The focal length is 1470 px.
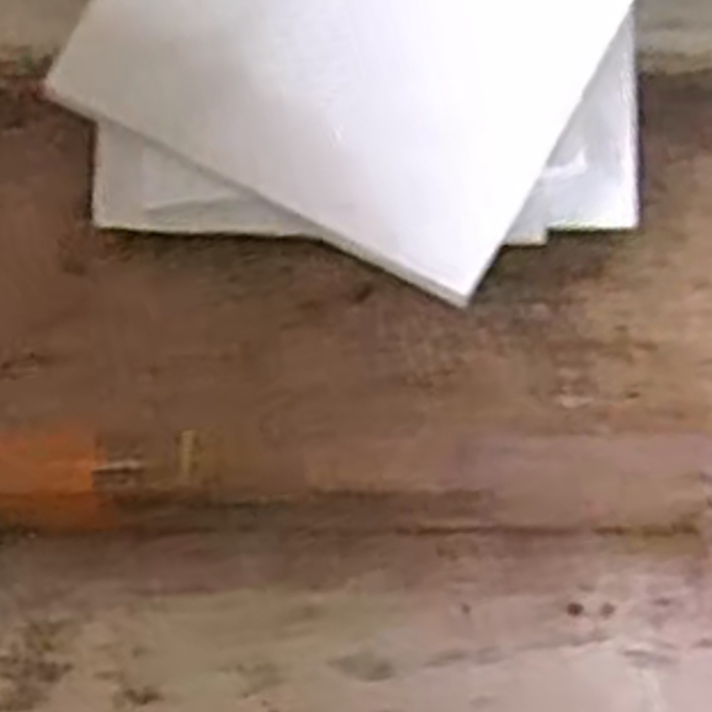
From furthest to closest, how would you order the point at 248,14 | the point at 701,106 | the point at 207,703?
the point at 701,106 > the point at 248,14 > the point at 207,703

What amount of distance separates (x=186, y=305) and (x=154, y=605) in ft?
0.475

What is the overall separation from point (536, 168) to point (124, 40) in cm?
20.1

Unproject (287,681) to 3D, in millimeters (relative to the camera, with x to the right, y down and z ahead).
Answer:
(-28, 134, 617)

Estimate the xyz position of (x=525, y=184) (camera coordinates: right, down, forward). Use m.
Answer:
(0.076, -0.077, 0.653)

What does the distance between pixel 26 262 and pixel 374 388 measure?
0.578 ft

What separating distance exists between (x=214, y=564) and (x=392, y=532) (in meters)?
0.077

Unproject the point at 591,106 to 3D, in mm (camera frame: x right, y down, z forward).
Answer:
(109, -115, 671)

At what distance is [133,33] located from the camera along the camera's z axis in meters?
0.680

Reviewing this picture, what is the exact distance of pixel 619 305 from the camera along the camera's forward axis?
2.280ft

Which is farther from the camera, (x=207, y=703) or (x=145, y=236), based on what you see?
(x=145, y=236)

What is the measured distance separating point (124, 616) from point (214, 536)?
49 millimetres

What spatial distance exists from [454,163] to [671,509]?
0.181m

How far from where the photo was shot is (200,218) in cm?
68.0

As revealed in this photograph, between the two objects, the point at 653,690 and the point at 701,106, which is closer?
the point at 653,690

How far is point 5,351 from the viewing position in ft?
2.214

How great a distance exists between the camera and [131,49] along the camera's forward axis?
679 millimetres

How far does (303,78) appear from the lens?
681 mm

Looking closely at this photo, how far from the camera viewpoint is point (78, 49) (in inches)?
26.61

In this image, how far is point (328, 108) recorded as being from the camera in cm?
67.9

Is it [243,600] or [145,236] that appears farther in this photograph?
[145,236]

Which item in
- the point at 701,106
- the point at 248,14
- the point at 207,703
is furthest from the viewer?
the point at 701,106

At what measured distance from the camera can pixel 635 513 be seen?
24.72 inches
